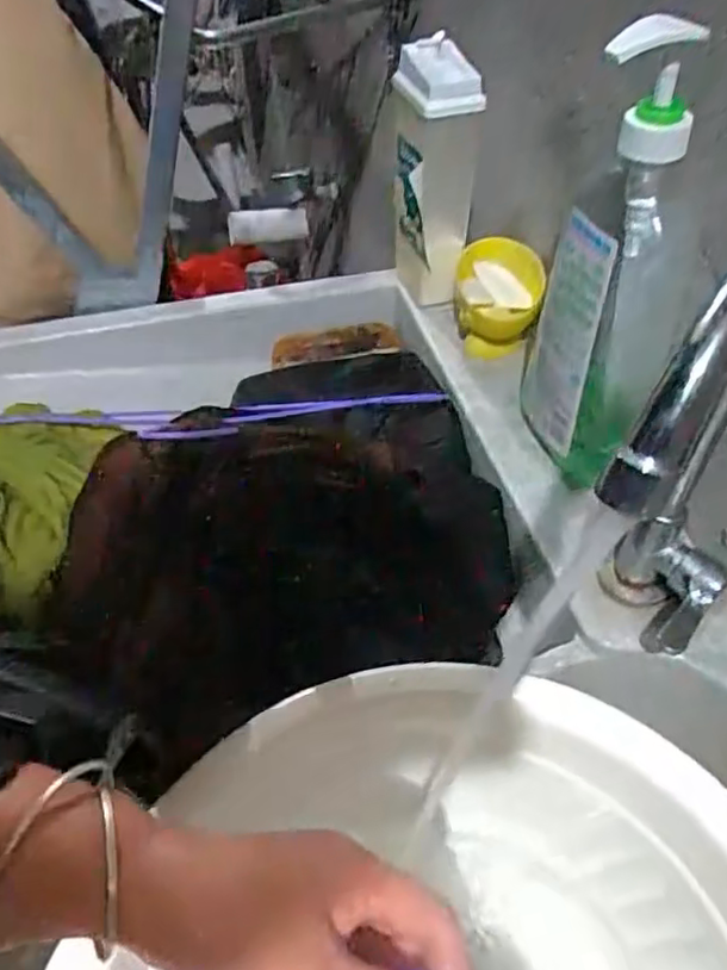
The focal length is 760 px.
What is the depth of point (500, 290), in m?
0.599
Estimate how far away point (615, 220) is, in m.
0.412
